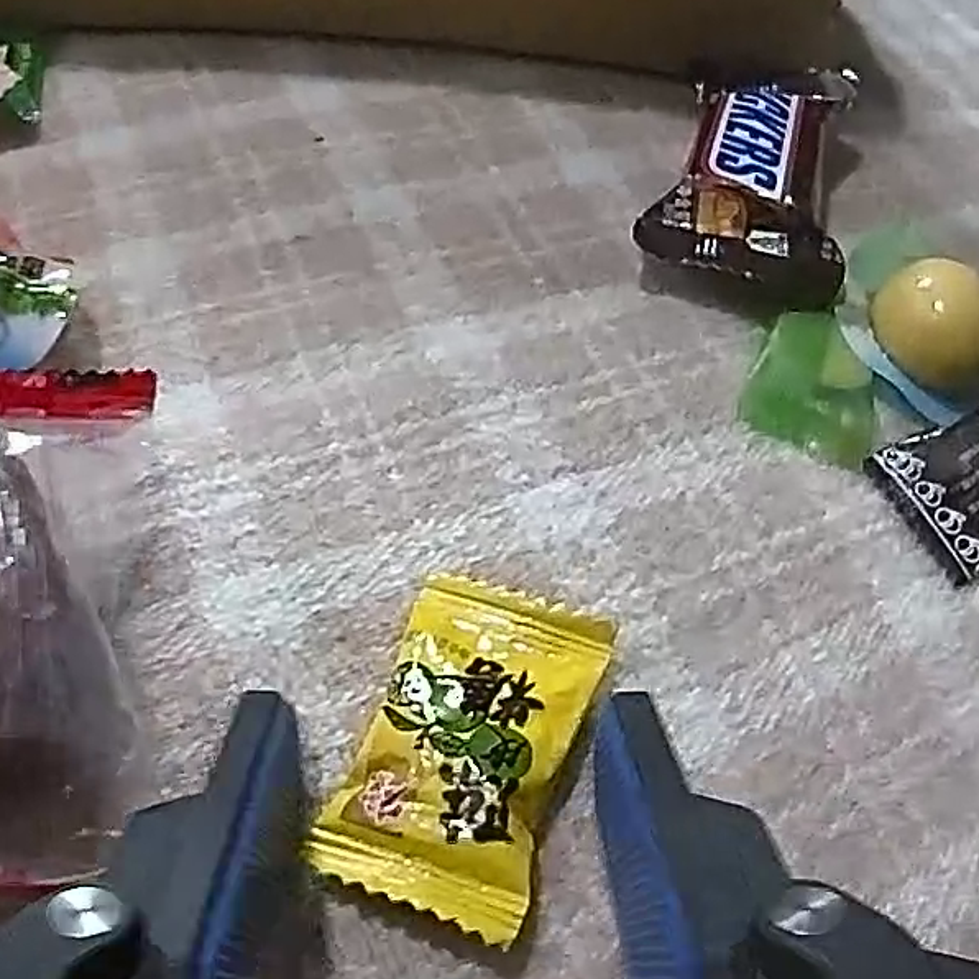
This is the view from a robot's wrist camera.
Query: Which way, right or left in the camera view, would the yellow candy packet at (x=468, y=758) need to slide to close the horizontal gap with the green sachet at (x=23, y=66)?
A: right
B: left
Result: B
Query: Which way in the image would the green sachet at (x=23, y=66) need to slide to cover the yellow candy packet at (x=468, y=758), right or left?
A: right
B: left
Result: A
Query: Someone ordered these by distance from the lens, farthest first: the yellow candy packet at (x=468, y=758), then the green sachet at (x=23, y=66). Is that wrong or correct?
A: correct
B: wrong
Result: B
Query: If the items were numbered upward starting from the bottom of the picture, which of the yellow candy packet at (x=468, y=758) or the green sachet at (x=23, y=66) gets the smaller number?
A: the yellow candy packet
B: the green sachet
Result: A
